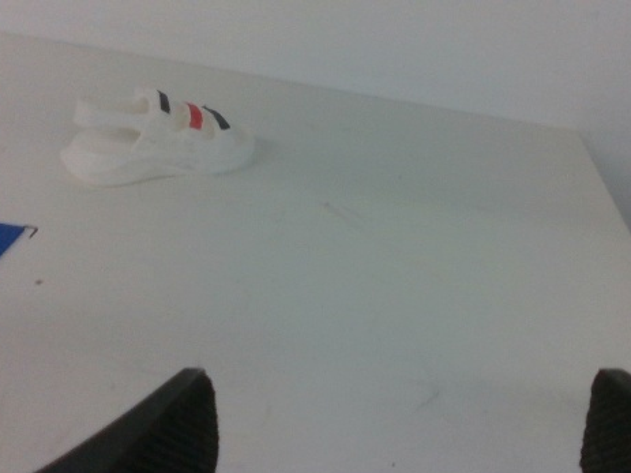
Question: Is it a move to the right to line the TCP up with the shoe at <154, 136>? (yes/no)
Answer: No

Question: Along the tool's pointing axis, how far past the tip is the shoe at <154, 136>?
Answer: 0.306 meters

